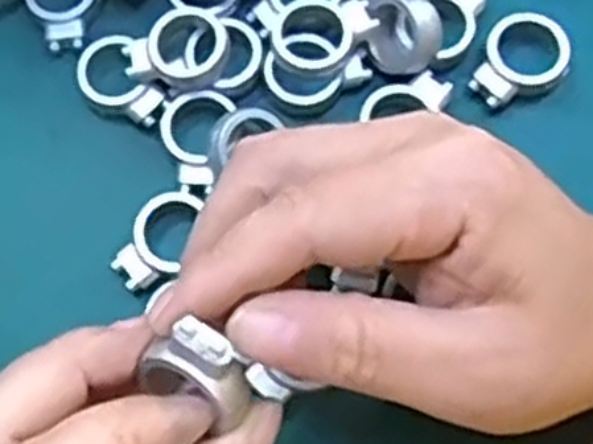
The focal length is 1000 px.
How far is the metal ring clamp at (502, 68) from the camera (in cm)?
32.3
